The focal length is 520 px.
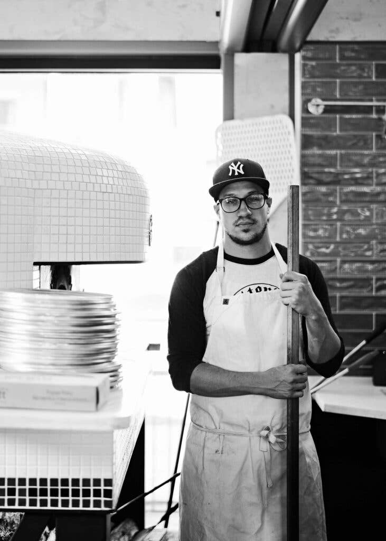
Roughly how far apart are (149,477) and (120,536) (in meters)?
1.39

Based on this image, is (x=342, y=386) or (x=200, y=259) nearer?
(x=200, y=259)

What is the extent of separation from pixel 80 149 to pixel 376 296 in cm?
216

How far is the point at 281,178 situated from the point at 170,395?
5.22 feet

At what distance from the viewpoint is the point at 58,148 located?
1.57 metres

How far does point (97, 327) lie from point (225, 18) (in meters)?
2.11

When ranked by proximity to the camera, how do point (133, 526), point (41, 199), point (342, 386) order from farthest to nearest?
point (342, 386) > point (133, 526) > point (41, 199)

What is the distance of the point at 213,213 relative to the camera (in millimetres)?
3377

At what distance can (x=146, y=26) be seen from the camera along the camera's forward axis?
10.7 ft

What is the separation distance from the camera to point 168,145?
3426 millimetres

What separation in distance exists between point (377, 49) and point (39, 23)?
2.07 metres

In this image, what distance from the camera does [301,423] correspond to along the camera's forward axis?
190 cm

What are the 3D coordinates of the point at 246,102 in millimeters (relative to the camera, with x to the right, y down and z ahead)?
(320, -1005, 3111)

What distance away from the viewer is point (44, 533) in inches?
74.7

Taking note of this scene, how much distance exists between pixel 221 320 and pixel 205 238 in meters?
1.59

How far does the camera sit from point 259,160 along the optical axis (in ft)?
10.00

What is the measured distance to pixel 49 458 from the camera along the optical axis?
119 cm

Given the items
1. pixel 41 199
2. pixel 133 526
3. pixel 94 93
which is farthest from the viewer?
pixel 94 93

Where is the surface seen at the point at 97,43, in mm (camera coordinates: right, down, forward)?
(-599, -1425, 3254)

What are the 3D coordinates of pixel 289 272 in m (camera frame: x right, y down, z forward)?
(0.31, 0.01, 1.68)

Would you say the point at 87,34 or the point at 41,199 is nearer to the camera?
the point at 41,199

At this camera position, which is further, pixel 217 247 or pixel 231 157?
pixel 231 157

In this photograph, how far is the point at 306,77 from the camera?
3.06 meters
